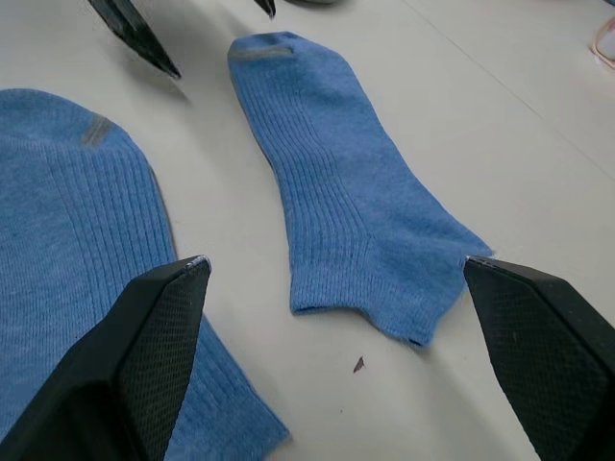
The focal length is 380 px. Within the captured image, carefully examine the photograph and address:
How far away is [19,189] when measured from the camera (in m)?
0.15

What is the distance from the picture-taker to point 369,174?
0.20 m

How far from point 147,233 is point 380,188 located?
113 millimetres

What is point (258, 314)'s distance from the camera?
149mm

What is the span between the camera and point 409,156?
21.5 cm

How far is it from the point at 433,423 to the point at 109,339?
0.12 metres

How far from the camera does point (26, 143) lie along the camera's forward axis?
16.7 centimetres

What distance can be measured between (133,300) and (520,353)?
0.08 meters

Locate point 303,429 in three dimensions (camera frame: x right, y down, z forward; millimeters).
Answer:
(-1, 70, 129)

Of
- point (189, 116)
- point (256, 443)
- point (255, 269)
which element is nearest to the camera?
point (256, 443)

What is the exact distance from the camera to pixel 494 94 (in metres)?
0.28

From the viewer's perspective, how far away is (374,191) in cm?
19.1

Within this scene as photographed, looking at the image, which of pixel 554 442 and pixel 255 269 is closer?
pixel 554 442

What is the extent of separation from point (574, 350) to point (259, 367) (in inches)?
4.05

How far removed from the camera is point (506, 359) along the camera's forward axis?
81 millimetres

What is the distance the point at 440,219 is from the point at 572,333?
13.0 cm

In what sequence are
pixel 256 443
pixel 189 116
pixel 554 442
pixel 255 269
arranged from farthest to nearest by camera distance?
pixel 189 116 → pixel 255 269 → pixel 256 443 → pixel 554 442

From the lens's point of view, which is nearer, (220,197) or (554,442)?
(554,442)

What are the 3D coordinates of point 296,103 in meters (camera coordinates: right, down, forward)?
(-0.006, -0.074, 0.221)

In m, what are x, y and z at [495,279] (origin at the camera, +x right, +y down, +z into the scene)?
(0.044, 0.012, 0.086)

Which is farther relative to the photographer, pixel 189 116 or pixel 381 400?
pixel 189 116

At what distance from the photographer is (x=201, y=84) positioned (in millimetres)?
219

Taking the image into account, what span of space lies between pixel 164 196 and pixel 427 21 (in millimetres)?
280
